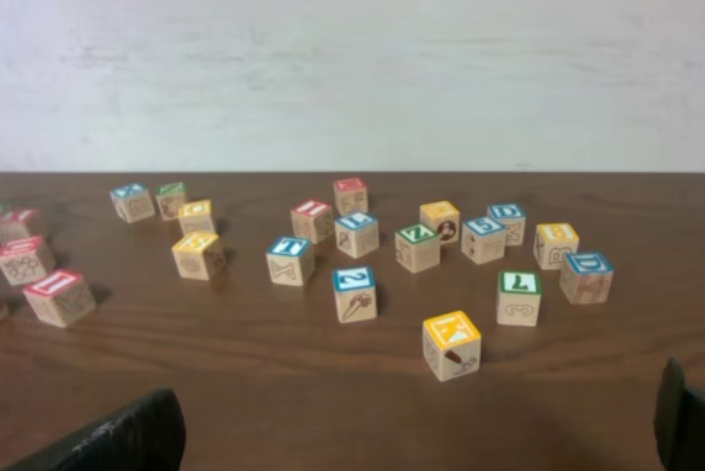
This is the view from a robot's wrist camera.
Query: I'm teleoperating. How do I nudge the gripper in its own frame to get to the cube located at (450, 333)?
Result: 22 millimeters right, 101 millimeters down, 191 millimeters forward
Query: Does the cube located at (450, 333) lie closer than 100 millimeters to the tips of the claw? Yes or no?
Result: no
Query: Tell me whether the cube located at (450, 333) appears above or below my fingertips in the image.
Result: above
